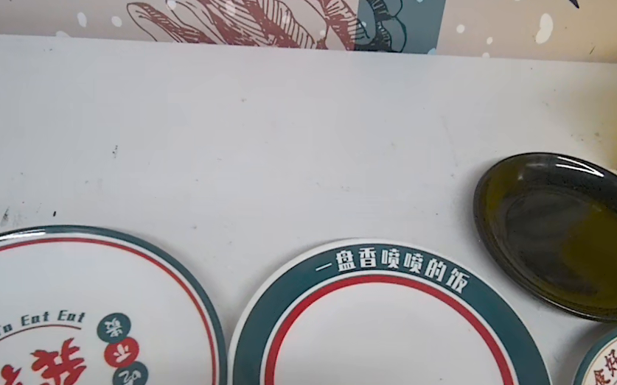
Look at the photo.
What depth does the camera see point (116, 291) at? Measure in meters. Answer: 0.297
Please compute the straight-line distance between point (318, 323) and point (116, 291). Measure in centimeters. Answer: 12.3
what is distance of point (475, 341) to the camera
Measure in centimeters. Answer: 29.5
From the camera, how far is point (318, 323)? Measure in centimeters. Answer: 30.0
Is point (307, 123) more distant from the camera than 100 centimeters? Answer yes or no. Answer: no
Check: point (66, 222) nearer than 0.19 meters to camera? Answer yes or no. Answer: no
